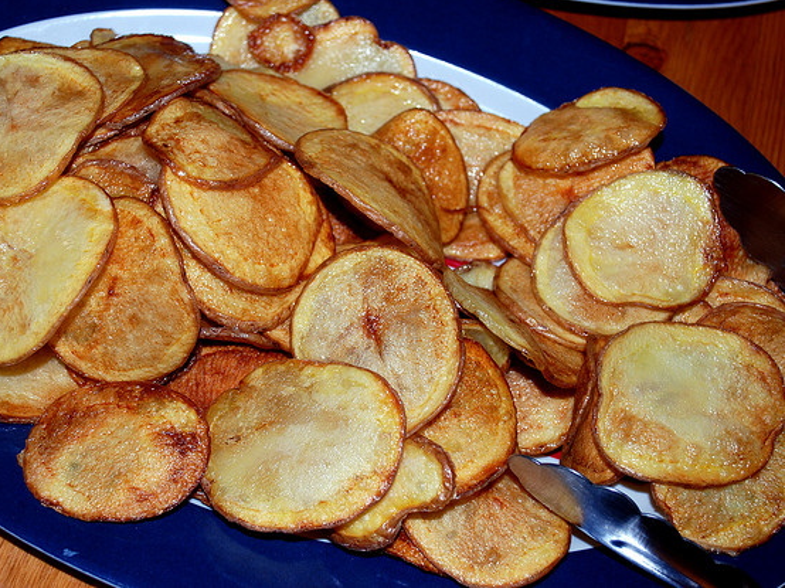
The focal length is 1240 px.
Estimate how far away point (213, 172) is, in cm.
38.6
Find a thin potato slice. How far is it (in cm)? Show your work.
Location: (302, 445)
Endpoints: (203, 482), (401, 410)
Size in pixels = sqrt((401 - 203)^2 + (482 - 410)^2) = 211 px
Actual size: about 6.3 cm
Depth = focal length * actual size / size in pixels = 1240 * 6.3 / 211 = 37.0 cm
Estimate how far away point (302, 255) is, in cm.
40.2
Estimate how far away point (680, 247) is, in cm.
42.2
